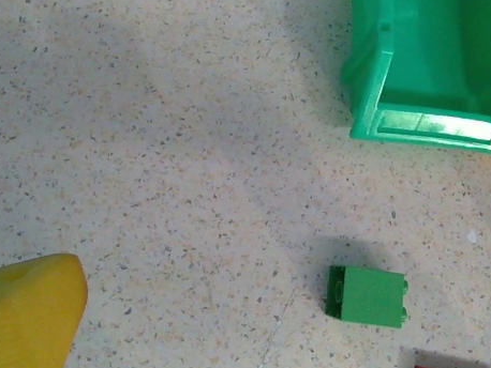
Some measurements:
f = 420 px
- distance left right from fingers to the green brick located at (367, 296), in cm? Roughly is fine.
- Right by 5 cm.
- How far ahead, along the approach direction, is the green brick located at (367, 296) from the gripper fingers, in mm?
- About 108 mm.
